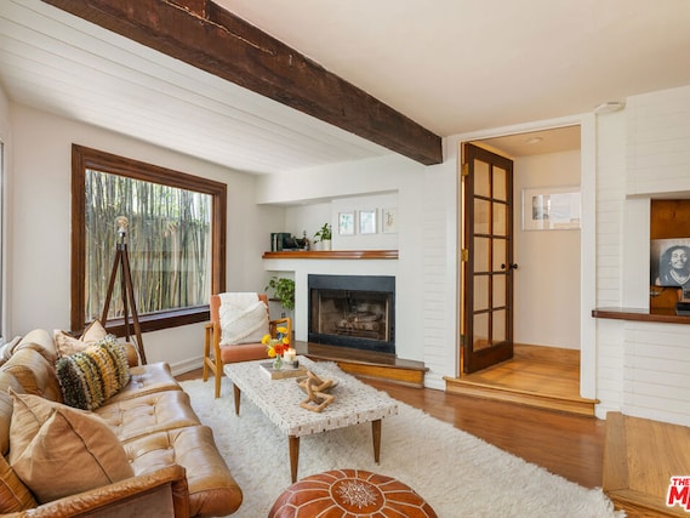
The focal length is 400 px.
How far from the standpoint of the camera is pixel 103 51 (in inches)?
82.5

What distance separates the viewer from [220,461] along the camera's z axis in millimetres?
1592

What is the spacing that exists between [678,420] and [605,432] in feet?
1.60

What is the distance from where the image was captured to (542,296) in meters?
4.64

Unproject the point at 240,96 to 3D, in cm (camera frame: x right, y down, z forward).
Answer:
(-73, -113, 273)

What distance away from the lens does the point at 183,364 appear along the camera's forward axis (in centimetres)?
420

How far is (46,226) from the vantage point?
3055mm

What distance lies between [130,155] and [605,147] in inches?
161

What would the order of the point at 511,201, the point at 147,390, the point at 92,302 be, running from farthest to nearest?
the point at 511,201, the point at 92,302, the point at 147,390

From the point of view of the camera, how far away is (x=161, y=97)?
107 inches

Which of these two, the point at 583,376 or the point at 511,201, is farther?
the point at 511,201

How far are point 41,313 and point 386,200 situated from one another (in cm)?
339

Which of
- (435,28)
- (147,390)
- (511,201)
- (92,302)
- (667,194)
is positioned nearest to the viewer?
(435,28)

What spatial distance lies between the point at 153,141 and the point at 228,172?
1174 mm

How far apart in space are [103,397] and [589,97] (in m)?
3.71

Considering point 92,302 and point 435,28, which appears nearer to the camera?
point 435,28

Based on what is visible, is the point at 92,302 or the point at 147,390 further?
the point at 92,302

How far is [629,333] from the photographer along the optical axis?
2.91 meters

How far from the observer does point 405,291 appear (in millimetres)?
4065

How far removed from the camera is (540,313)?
465 cm

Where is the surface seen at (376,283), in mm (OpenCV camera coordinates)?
(343, 267, 4371)

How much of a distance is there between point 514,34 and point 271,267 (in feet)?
13.1

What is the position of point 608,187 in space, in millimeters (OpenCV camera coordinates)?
(2028, -552, 3100)
